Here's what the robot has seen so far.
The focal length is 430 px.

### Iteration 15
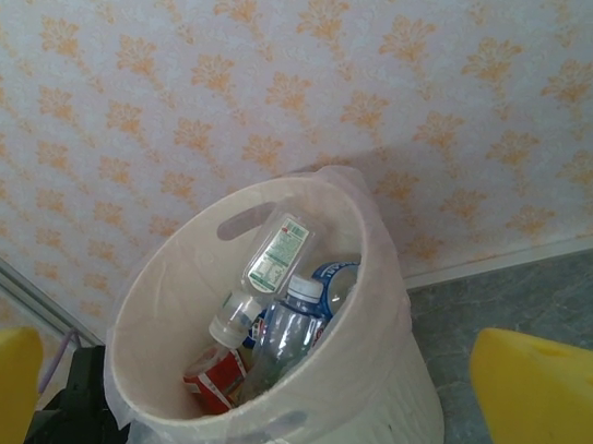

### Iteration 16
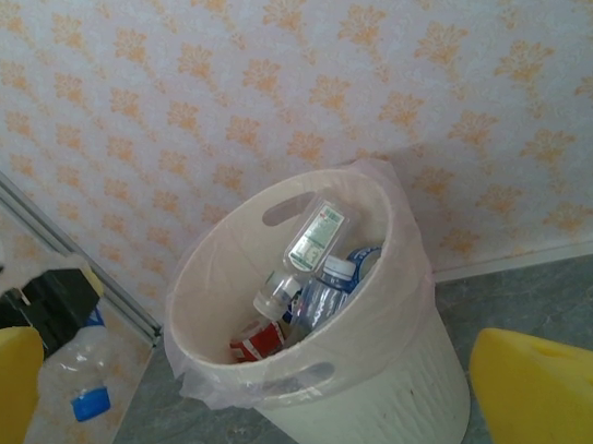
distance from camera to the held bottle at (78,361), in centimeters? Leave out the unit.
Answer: 36.4
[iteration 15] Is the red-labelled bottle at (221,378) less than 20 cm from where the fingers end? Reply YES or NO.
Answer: NO.
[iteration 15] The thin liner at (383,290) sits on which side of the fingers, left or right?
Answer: right
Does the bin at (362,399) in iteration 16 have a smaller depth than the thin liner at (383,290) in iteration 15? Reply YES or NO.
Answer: NO.
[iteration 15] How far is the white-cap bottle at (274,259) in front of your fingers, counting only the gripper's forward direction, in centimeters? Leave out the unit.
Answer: 28.4
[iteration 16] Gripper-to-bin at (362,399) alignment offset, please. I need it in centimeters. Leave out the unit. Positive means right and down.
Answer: (9.3, 26.1)
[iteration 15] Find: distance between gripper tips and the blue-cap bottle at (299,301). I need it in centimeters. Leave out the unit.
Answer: 32.1
